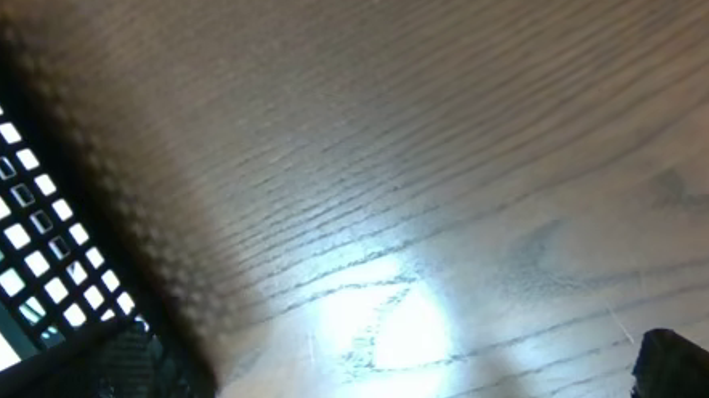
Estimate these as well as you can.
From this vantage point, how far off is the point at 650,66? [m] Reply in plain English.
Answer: 0.212 m.
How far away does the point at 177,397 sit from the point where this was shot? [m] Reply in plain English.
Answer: It's 0.243 m away.
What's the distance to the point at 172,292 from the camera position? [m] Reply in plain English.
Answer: Somewhere near 0.265 m.
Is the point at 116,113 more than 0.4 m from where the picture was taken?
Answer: no
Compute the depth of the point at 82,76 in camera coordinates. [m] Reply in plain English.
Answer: Roughly 0.232 m from the viewpoint.
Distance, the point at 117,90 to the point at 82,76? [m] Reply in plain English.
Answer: I'd say 0.016 m.
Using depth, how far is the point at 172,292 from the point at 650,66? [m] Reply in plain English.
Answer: Approximately 0.245 m.
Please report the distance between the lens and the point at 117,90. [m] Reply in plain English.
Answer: It's roughly 0.234 m from the lens.
